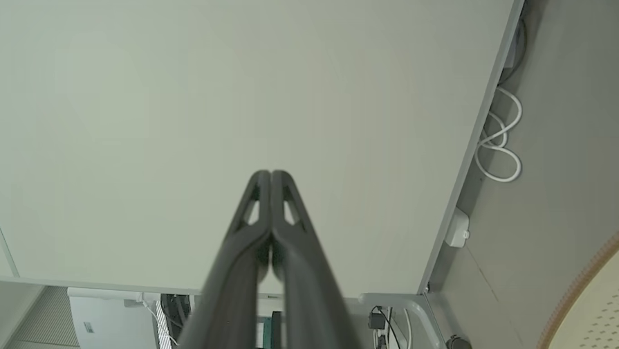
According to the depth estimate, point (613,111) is 54.6 cm from the camera.
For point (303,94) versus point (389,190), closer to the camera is point (303,94).
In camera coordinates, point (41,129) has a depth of 68.4 cm.
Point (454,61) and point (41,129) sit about 89.4 cm from each other.
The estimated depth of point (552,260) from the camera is 65.9 cm.
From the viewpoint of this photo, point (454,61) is 69.7 cm away.
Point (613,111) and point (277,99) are 56.1 cm apart.
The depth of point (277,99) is 70.4 cm.
